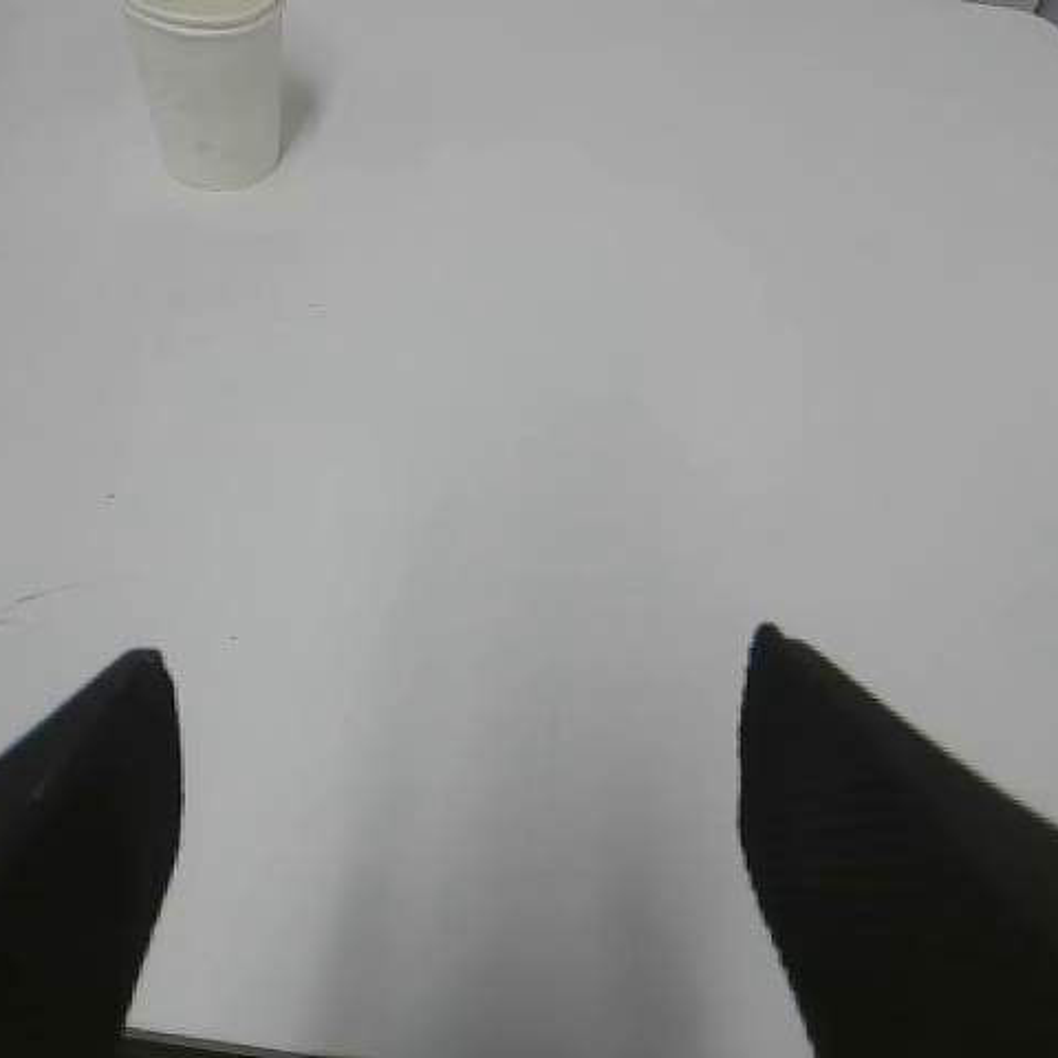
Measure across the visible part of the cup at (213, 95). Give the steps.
Actual size ≈ 5.8 cm
Opposite edges: (146, 95), (283, 95)
Size in pixels = 283 - 146 = 137 px
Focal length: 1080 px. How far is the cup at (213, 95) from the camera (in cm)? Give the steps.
Depth = focal length × actual size / size in pixels = 1080 × 5.8 / 137 = 45.7 cm
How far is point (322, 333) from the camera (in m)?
0.446
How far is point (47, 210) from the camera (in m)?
0.476
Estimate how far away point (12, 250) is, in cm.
45.9
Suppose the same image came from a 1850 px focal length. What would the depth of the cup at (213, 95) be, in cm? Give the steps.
Depth = focal length × actual size / size in pixels = 1850 × 5.8 / 137 = 78.3 cm
